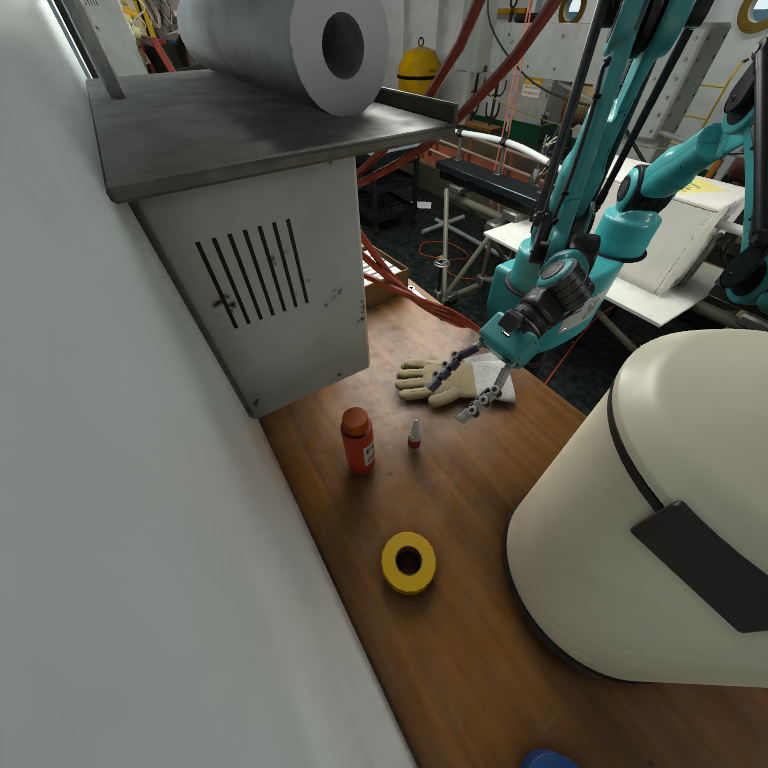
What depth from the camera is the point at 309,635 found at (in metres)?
0.138

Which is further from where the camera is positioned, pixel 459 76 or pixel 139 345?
pixel 459 76

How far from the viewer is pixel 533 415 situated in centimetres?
67.5

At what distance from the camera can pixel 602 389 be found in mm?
2042

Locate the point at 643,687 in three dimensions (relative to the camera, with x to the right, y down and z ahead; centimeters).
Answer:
(32.1, 37.5, 40.4)

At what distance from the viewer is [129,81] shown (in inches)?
17.85

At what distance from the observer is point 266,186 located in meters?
0.288

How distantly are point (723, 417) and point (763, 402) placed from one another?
27mm

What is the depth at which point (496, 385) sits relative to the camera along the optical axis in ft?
1.697

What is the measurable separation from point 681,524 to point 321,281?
0.371 metres

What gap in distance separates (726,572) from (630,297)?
1.638 m

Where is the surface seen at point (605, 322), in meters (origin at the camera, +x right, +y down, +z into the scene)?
(1.239, -0.344, 1.827)

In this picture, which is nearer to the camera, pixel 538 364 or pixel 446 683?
pixel 446 683

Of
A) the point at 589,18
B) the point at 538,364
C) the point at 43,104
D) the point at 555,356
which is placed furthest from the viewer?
the point at 589,18

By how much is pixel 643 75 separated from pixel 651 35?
0.053 metres

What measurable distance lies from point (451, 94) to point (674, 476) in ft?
31.326

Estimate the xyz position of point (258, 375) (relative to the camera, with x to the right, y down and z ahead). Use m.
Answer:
(-0.160, -0.011, 0.417)

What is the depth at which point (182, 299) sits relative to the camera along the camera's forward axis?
1.040ft

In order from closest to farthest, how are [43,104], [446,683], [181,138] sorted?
[43,104] < [181,138] < [446,683]

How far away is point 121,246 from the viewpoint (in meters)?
0.144

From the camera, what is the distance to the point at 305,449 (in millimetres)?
633

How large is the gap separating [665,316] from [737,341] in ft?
4.736

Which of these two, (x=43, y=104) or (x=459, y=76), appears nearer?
(x=43, y=104)
